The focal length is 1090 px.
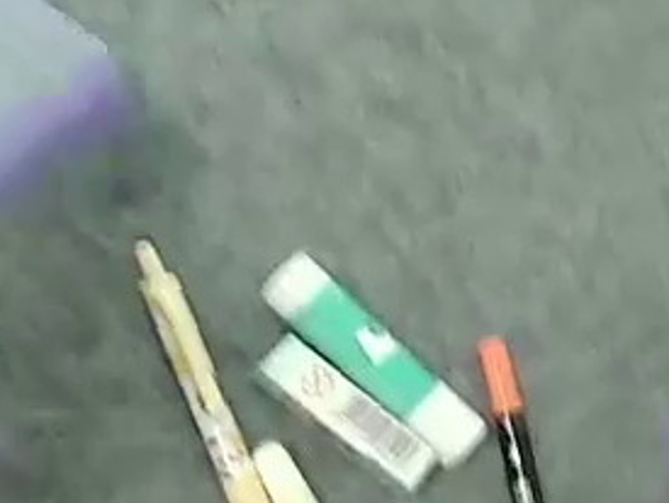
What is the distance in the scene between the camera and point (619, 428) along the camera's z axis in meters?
0.371

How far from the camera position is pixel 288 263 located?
36.7cm

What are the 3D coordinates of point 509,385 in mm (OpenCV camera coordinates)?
(58, 44, 362)

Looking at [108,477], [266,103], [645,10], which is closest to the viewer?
[108,477]

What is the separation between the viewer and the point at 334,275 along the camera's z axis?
1.211 feet

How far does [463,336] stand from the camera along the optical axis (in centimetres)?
37.1

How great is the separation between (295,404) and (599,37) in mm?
194

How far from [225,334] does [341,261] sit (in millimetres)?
46

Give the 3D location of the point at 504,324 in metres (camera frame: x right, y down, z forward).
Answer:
(0.058, 0.025, 0.376)

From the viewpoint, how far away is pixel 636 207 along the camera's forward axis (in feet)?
1.321

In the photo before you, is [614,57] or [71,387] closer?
[71,387]

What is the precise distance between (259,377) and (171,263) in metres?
0.047

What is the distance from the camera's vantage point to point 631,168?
1.338 ft

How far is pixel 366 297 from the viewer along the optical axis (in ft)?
1.210

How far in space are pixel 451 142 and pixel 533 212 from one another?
0.039 m

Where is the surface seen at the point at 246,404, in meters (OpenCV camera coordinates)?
(-0.027, 0.048, 0.348)

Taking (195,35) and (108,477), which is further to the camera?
(195,35)

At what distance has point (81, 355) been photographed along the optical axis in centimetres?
34.4

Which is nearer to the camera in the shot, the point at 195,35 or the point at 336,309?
the point at 336,309

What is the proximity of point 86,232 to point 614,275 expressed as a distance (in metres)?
0.179

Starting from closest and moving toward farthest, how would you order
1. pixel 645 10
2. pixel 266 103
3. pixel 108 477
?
pixel 108 477
pixel 266 103
pixel 645 10

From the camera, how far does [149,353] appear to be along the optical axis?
1.142 ft

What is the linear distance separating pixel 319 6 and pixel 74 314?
0.458ft
